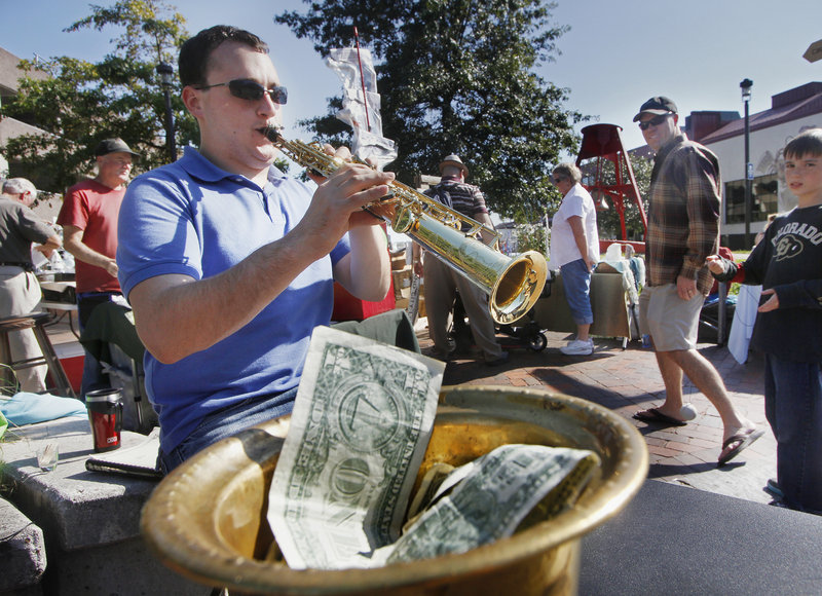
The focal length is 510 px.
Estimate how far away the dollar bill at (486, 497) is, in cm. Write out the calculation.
Endpoints: (373, 558), (598, 457)
Actual size ~ 30.2 cm
Size in the image = sqrt((598 - 373)**2 + (558 - 457)**2) = 247 px
Depth = focal length * actual size / size in the image = 510 * 30.2 / 247 = 62.4 cm
